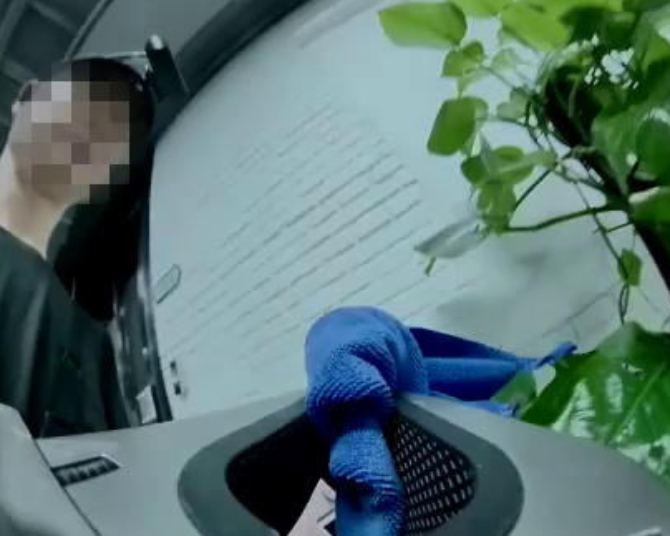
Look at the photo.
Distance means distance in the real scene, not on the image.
Q1. Please determine how far apart the point at column 400, row 435 and the point at column 430, row 493 are.
A1. I'd say 2 centimeters.

Q2. I'd like the distance from the camera to the point at column 440, row 188.
A2. Looks like 66 centimeters.

Q3. which one closer to camera, the point at column 400, row 435 or the point at column 274, row 121?
A3. The point at column 400, row 435.

Q4. What's the distance to the point at column 430, row 493 from the camera position?
A4. That's 6 centimeters.

Q5. Quick one: depth of the point at column 460, row 70?
A5. Approximately 35 centimeters.

Q6. Give the depth of the point at column 242, row 204 relative to the camera.
A6. 103 centimeters or so.

